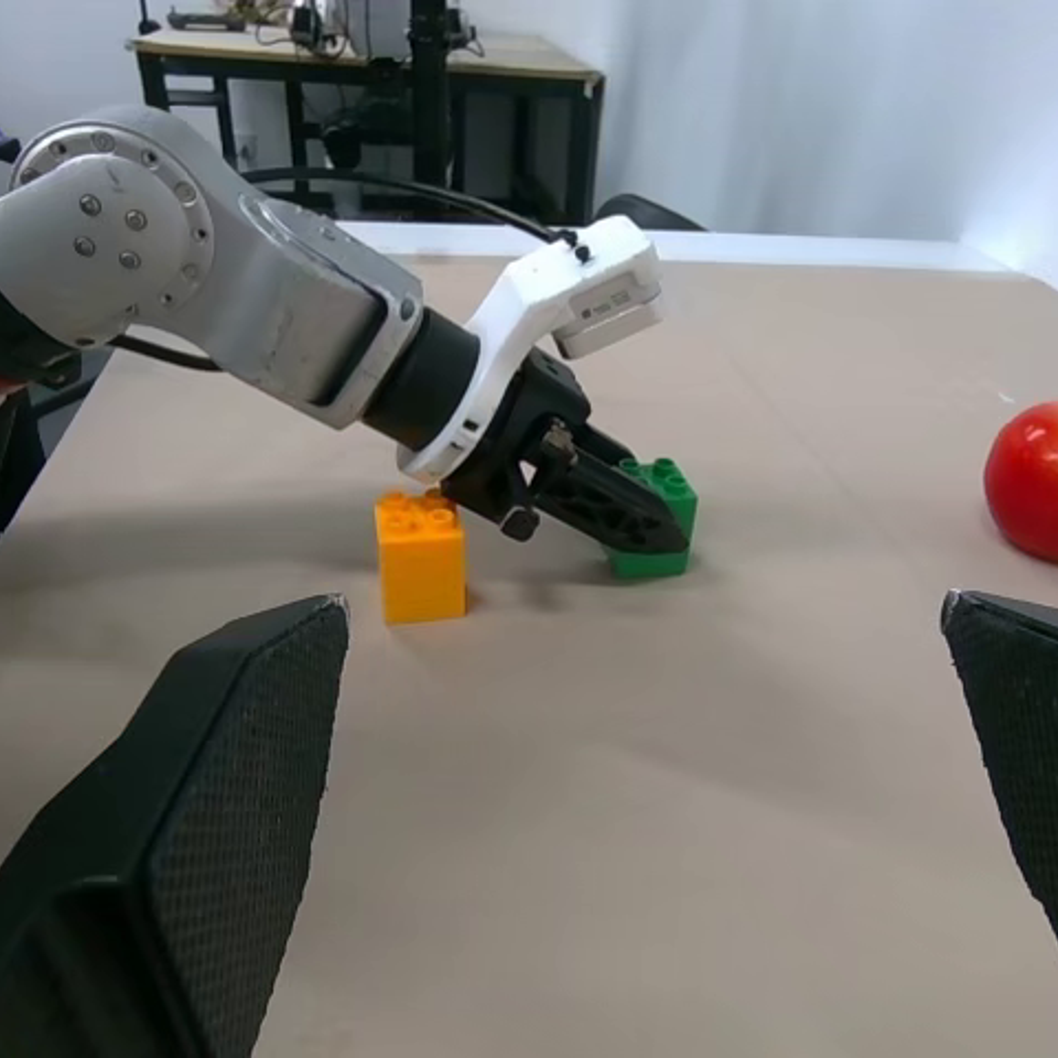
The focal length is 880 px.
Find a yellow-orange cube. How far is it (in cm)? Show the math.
Position in the image: (422, 556)
Edge pixels: (417, 495), (428, 620)
Apparent span = sqrt((428 - 417)**2 + (620 - 495)**2) = 125 px
Actual span ~ 4.8 cm
Depth = focal length * actual span / apparent span = 880 * 4.8 / 125 = 33.8 cm
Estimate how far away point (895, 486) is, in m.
0.457
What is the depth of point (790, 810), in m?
0.266
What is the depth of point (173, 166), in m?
0.242
